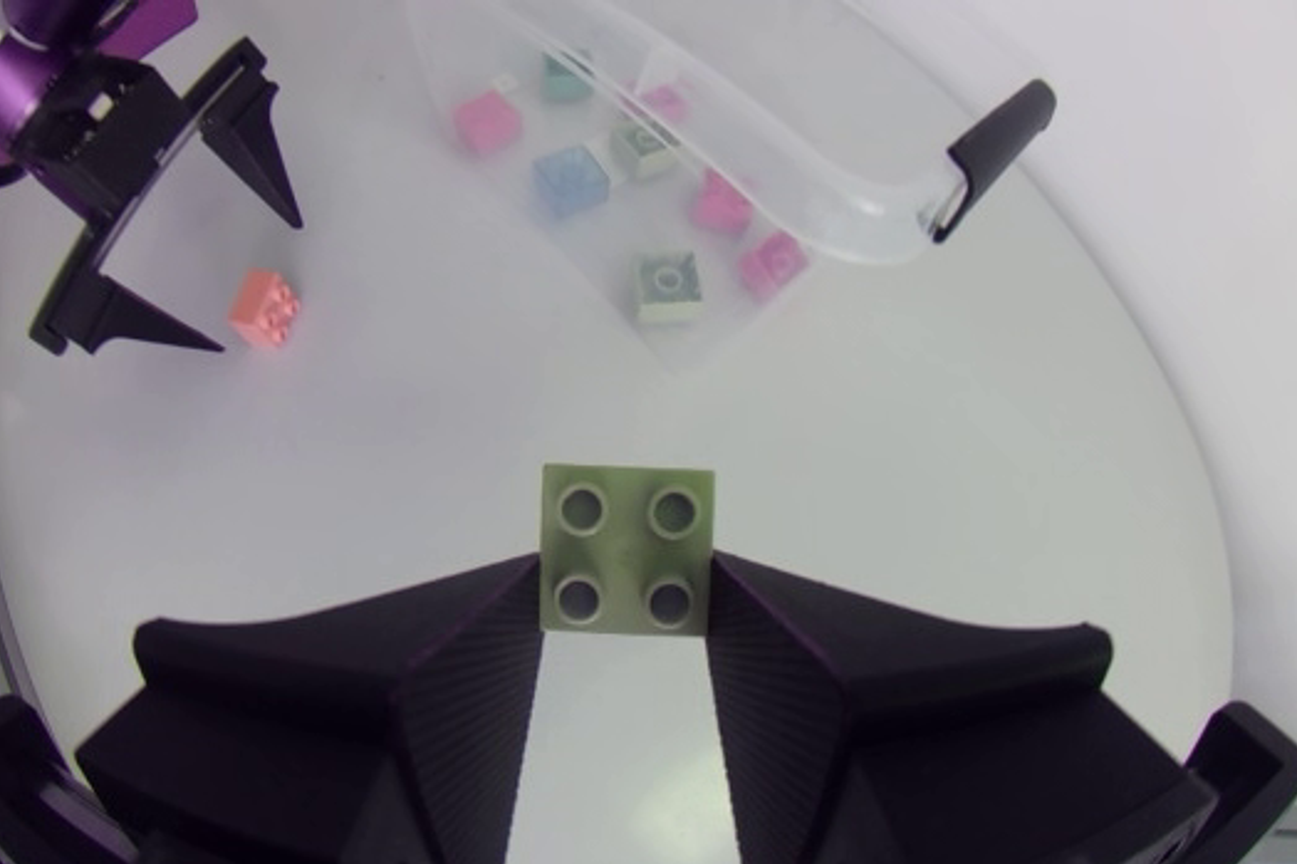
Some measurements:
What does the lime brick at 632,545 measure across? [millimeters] ~31 millimeters
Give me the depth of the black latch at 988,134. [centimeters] ~11.9 centimeters
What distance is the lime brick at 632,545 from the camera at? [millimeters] ~99 millimeters
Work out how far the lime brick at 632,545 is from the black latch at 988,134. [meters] ~0.143 meters
